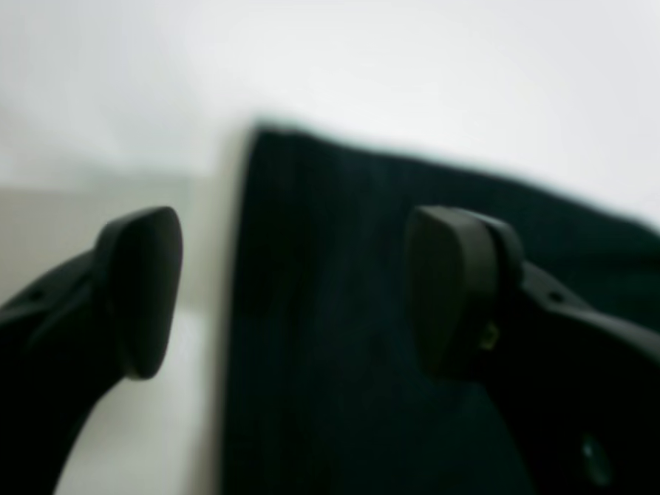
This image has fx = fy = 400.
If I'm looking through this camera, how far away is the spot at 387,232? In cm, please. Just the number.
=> 14.2
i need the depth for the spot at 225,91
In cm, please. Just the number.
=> 12.5
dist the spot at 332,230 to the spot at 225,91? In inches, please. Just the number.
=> 2.2
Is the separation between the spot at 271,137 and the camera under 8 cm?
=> No.
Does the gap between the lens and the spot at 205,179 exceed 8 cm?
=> Yes.
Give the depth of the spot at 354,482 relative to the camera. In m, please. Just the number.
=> 0.134
